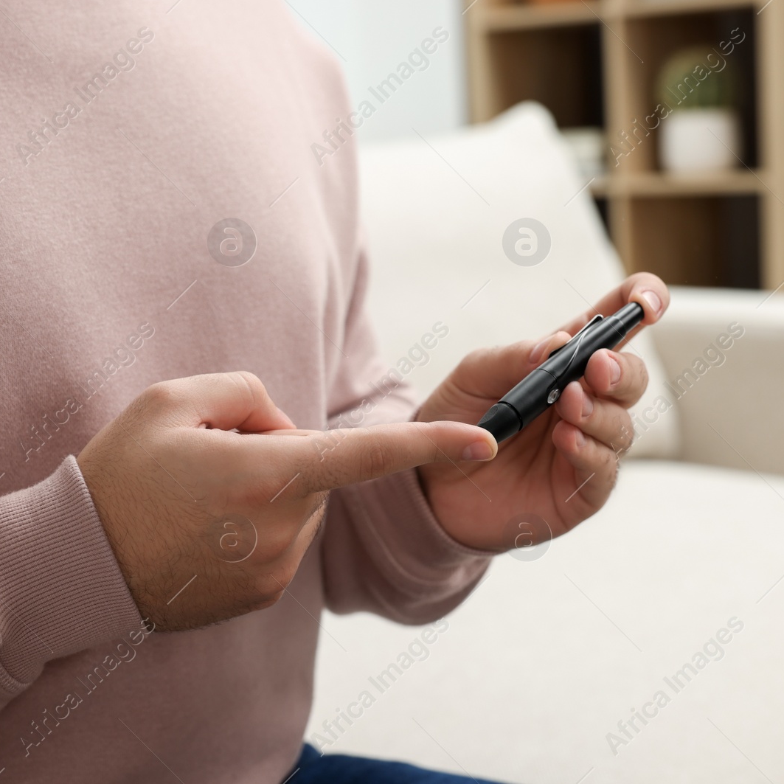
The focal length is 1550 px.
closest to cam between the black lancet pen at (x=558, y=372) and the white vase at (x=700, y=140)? The black lancet pen
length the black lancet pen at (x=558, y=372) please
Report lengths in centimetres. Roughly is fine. 10 centimetres
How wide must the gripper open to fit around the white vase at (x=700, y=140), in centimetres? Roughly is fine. 12 centimetres
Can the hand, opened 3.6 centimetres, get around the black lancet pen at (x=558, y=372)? Yep
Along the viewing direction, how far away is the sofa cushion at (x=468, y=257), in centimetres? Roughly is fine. 143 centimetres
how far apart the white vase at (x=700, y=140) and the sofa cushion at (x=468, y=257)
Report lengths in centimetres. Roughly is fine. 101 centimetres
